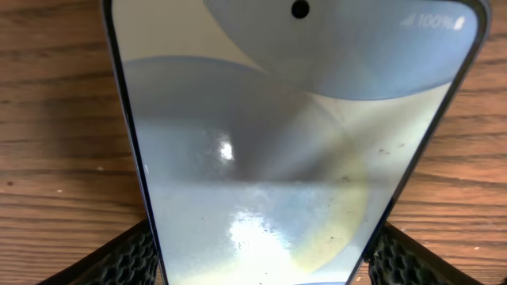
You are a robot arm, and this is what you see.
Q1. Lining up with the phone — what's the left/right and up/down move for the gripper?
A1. Right 9 millimetres and up 56 millimetres.

